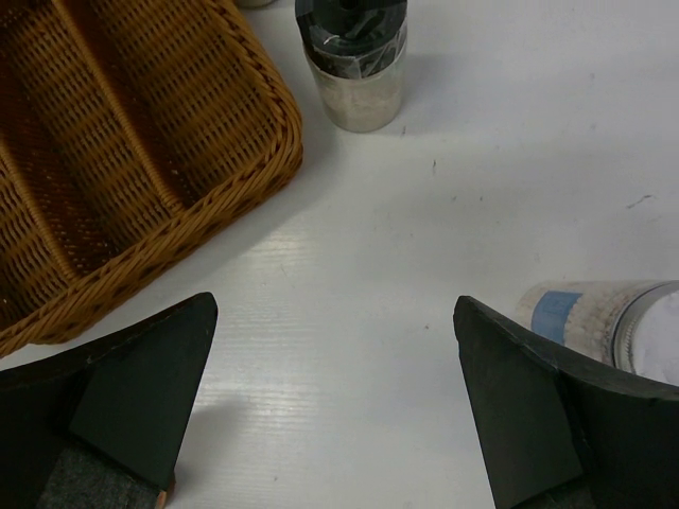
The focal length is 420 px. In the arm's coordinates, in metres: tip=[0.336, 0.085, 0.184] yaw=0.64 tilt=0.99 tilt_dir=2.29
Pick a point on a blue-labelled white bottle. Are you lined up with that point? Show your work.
Blue-labelled white bottle: at (594, 313)
Going straight down, the gripper lands at: (372, 302)
Gap right in the image ≈ 0.114 m
Gap up in the image ≈ -0.005 m
Image right, in the arm's axes = (cos(yaw), sin(yaw)) = (cos(0.64), sin(0.64)) = (0.802, 0.597)
Image up, in the arm's axes = (-sin(yaw), cos(yaw)) = (-0.597, 0.802)
Move = gap right × image right + gap up × image up = 0.114 × (0.802, 0.597) + (-0.005) × (-0.597, 0.802) = (0.094, 0.064) m
New position = tip + move = (0.336, 0.085) + (0.094, 0.064) = (0.430, 0.149) m
Distance to move = √(0.094² + 0.064²) = 0.114 m
Lined up (within 0.02 m)? 0.114 ≥ 0.02, so no
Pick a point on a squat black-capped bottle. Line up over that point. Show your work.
Squat black-capped bottle: at (355, 64)
Going straight down, the gripper lands at: (372, 302)
Gap right in the image ≈ 0.001 m
Gap up in the image ≈ 0.130 m
Image right, in the arm's axes = (cos(yaw), sin(yaw)) = (cos(0.64), sin(0.64)) = (0.802, 0.597)
Image up, in the arm's axes = (-sin(yaw), cos(yaw)) = (-0.597, 0.802)
Move = gap right × image right + gap up × image up = 0.001 × (0.802, 0.597) + 0.130 × (-0.597, 0.802) = (-0.077, 0.105) m
New position = tip + move = (0.336, 0.085) + (-0.077, 0.105) = (0.259, 0.190) m
Distance to move = √((-0.077)² + 0.105²) = 0.130 m
Already lined up (within 0.02 m)? 0.130 ≥ 0.02, so no
